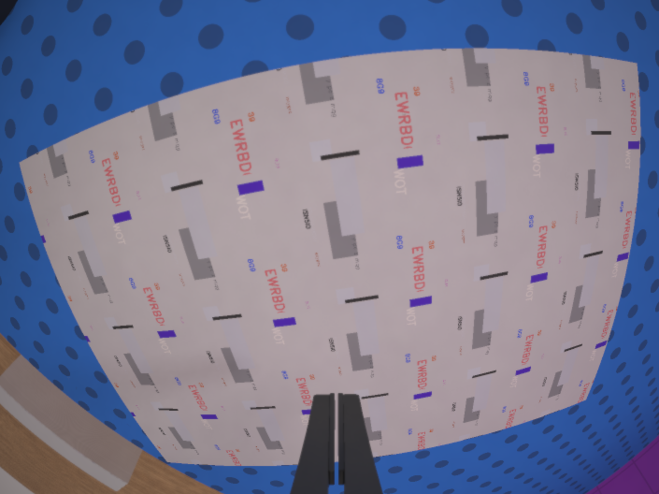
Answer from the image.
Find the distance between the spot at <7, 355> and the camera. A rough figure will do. 1156 mm.
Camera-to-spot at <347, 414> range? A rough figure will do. Maybe 102 mm.
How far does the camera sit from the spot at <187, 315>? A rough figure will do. It's 142 mm away.
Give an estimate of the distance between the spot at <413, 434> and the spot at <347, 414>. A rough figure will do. Best guess: 100 mm.
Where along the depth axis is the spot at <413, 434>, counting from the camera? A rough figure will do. Roughly 175 mm.
